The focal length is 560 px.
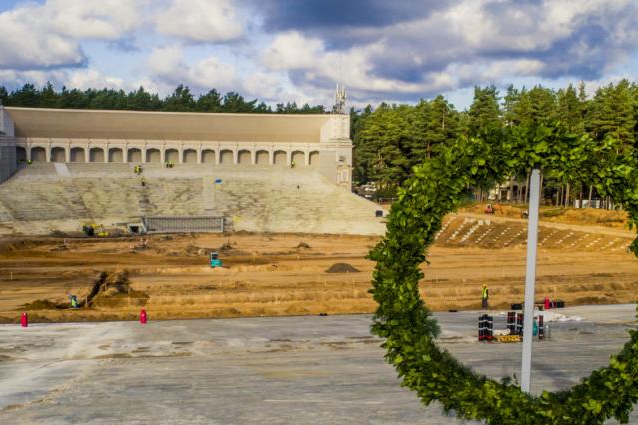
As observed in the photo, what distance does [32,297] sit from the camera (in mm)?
39112

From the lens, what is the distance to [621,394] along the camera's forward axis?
1046 centimetres

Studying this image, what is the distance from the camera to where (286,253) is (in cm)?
5813

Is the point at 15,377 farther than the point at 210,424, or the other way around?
the point at 15,377

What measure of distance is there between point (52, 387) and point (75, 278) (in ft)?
83.6

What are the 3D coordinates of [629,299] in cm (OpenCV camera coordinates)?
(2098, 587, 3758)

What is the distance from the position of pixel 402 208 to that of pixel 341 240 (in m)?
56.5

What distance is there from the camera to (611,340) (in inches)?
1089

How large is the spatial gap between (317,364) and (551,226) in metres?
49.0

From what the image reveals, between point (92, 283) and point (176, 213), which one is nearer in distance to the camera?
point (92, 283)

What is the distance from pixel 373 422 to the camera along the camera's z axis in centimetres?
1773

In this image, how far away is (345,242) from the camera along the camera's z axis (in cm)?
6595

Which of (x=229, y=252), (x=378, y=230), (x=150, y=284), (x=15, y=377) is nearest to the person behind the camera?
(x=15, y=377)

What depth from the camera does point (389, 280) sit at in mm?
11127

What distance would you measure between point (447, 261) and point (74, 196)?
5304 centimetres

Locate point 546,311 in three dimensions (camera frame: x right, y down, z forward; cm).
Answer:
(1366, 593, 3349)

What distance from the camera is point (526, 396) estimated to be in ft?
36.1

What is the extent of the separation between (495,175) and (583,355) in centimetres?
1777

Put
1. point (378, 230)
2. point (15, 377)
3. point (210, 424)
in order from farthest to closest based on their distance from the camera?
point (378, 230), point (15, 377), point (210, 424)

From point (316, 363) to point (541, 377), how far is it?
9178 mm

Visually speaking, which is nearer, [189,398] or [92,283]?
[189,398]

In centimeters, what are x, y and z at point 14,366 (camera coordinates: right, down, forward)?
(-1335, 674, 2495)

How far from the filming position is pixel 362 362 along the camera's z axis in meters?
24.5
